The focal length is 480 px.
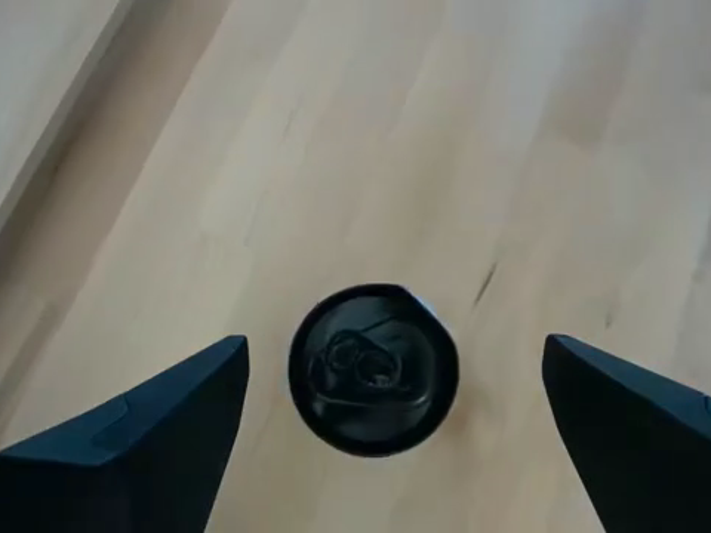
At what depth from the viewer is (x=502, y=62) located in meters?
0.351

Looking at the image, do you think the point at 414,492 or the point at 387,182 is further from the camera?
the point at 387,182

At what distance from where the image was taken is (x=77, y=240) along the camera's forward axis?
0.300m

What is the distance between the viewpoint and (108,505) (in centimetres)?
5.7

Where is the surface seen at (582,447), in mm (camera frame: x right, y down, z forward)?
(43, 34, 90)

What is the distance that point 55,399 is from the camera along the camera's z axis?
0.935 ft

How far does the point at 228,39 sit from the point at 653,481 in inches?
13.74

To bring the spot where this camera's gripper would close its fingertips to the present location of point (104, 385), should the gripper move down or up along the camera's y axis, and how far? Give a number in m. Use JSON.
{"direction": "down", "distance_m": 0.053}

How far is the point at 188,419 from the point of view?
3.01 inches

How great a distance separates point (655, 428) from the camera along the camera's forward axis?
2.89 inches

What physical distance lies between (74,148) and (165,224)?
0.257ft

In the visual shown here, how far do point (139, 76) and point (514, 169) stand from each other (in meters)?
0.266

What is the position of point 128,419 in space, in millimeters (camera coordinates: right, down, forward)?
(-32, 22, 66)

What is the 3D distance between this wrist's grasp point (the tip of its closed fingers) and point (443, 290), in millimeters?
217

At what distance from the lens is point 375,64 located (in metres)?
0.340

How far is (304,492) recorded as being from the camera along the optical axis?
0.960 feet

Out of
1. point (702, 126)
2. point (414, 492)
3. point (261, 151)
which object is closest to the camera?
point (414, 492)

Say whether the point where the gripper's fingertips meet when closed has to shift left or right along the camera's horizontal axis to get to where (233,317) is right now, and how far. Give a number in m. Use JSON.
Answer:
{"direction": "left", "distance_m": 0.086}

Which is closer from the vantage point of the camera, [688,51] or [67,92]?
[67,92]

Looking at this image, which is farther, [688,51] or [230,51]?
[688,51]

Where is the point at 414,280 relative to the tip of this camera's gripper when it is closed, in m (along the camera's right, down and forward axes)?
(0.031, -0.011, 0.210)

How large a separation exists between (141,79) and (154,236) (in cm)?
10.9

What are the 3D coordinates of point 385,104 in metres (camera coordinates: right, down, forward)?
(0.021, -0.113, 0.337)

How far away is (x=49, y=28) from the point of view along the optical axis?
0.899ft

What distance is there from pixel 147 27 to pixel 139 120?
6.8 cm

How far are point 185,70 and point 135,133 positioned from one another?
56mm

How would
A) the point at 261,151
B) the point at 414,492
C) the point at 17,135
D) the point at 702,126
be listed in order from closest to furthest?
the point at 17,135 → the point at 414,492 → the point at 261,151 → the point at 702,126
